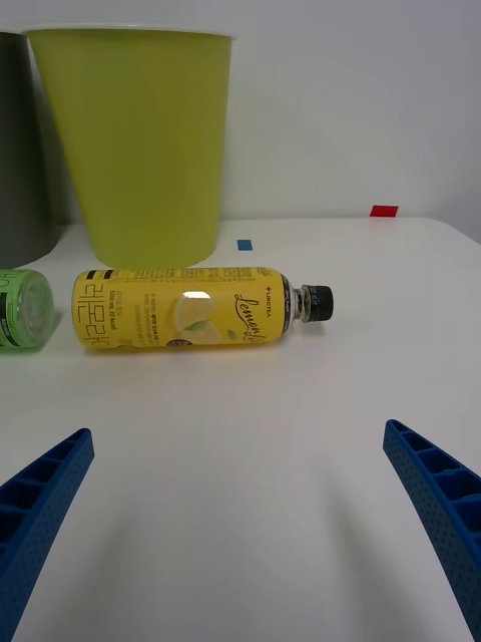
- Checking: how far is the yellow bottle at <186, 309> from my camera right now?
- 298mm or so.
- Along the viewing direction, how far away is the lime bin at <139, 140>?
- It's roughly 369mm from the lens.
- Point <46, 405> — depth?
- Looks like 276mm.
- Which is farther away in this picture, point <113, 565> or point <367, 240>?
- Point <367, 240>, I'd say.
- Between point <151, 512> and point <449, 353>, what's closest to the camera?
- Point <151, 512> sits closer.
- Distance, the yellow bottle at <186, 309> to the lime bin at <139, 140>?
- Just about 185mm.
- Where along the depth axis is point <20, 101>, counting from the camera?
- Roughly 399mm from the viewpoint.
